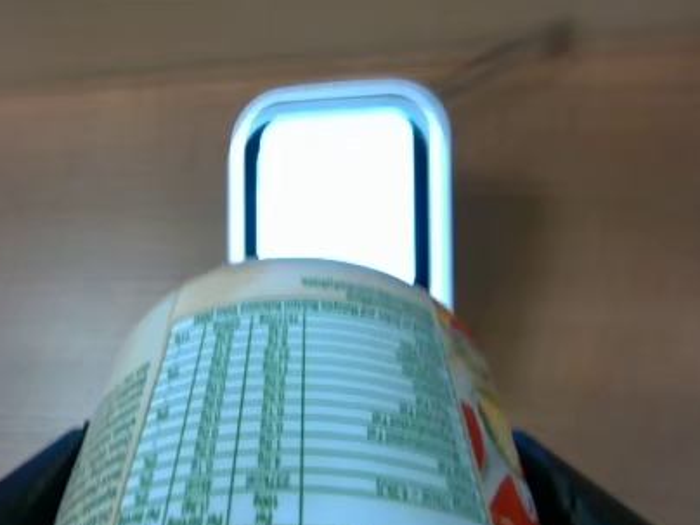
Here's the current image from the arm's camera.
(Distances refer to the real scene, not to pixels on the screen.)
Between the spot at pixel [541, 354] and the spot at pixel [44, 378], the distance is 10.4 inches.
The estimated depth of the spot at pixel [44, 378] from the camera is 11.8 inches.
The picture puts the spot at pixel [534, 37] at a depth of 13.0 inches.
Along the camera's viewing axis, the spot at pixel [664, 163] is 11.9 inches out.
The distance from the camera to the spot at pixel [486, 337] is 11.1 inches.
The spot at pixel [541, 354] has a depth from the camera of 10.9 inches.
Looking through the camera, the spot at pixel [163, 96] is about 14.1 inches away.
